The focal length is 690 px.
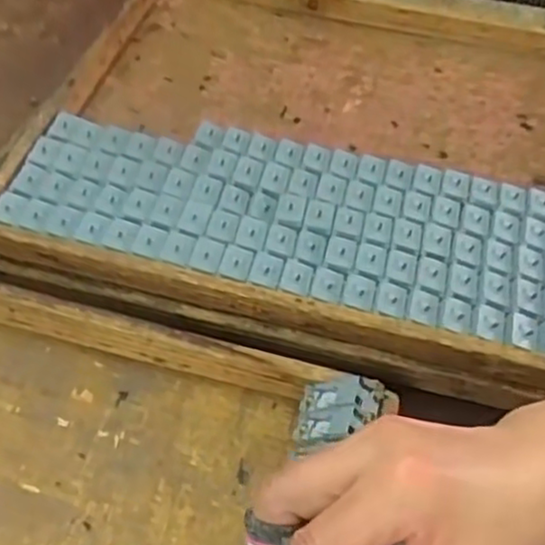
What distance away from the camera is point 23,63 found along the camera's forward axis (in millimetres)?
784

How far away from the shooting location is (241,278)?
51.0cm

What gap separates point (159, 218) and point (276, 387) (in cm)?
16.1

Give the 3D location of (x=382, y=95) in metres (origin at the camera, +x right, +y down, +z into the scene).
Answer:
(0.106, -0.170, 0.681)

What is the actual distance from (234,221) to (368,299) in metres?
0.12

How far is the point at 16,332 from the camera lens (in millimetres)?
510

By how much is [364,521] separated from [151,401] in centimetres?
27.9

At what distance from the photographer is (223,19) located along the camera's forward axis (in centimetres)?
75.3

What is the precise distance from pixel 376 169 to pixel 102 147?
0.751 ft

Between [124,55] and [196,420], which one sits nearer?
[196,420]

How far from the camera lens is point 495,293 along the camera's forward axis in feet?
1.66

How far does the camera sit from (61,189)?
0.56 m

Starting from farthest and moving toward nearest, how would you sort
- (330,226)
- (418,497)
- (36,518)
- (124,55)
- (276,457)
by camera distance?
(124,55) > (330,226) > (276,457) > (36,518) > (418,497)

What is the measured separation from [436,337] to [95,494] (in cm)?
25.4

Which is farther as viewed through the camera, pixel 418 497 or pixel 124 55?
pixel 124 55

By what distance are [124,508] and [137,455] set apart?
0.122 feet

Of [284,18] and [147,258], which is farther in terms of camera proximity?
[284,18]

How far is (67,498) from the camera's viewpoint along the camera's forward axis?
1.456 ft

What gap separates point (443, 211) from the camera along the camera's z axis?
55.2 cm

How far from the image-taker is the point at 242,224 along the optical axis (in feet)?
1.79

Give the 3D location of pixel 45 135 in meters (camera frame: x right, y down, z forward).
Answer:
(-0.190, -0.113, 0.594)

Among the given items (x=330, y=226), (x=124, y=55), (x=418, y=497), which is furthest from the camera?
(x=124, y=55)

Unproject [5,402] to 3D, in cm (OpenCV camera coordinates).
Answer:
(-18.4, 9.0, 47.7)
